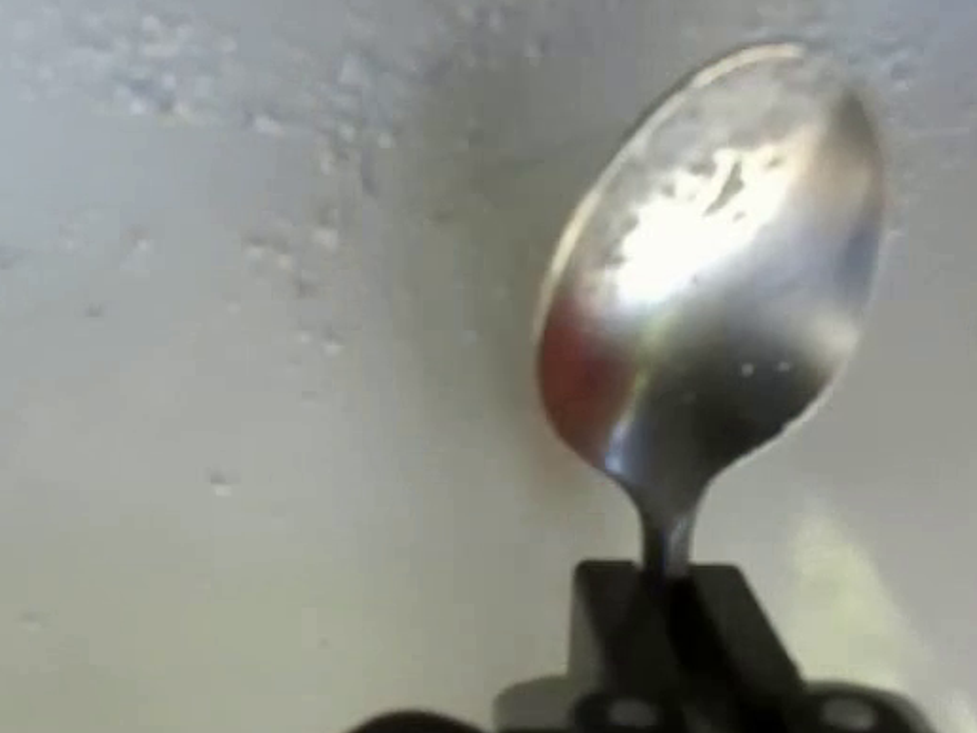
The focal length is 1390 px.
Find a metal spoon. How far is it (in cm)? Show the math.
Position in the image: (708, 281)
Opposite edges: (581, 454), (855, 95)
Size in pixels = √((855 − 581)² + (454 − 95)²) = 452 px
Actual size ≈ 4.7 cm
Distance = focal length × actual size / size in pixels = 1390 × 4.7 / 452 = 14.5 cm
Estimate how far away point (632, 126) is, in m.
0.148
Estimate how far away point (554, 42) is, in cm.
14.5
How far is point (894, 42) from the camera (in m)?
0.151
